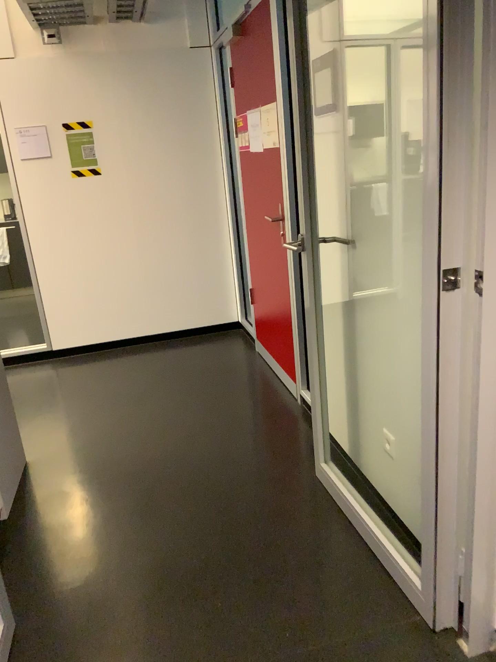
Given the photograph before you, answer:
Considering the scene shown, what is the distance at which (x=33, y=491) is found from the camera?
2.50 metres

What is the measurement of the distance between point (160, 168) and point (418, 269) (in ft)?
9.73

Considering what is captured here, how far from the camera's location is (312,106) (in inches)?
83.2

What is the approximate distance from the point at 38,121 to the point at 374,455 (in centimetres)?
324

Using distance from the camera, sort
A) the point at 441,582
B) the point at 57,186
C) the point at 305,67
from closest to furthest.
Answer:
the point at 441,582, the point at 305,67, the point at 57,186

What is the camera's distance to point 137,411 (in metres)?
3.25

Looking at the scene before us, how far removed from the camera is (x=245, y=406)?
318 centimetres

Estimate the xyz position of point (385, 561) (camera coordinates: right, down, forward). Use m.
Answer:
(0.46, 0.79, 1.84)

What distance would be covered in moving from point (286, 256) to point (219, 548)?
1.47 metres

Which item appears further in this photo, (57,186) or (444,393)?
(57,186)

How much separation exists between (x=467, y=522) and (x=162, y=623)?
984 mm

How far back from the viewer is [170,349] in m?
4.27

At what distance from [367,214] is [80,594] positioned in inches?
64.1

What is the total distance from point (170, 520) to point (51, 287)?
251cm

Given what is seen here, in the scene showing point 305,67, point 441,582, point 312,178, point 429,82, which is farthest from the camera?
point 312,178

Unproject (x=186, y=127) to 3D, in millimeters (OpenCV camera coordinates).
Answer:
(-454, -1467, 4098)

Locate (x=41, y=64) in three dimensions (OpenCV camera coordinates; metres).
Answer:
(-1.41, -1.77, 3.76)

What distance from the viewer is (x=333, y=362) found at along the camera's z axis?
2.47m

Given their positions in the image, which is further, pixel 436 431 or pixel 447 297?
pixel 436 431

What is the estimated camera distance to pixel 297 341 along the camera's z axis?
2.98 metres

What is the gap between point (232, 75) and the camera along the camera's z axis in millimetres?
3328

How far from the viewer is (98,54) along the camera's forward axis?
3.83 metres
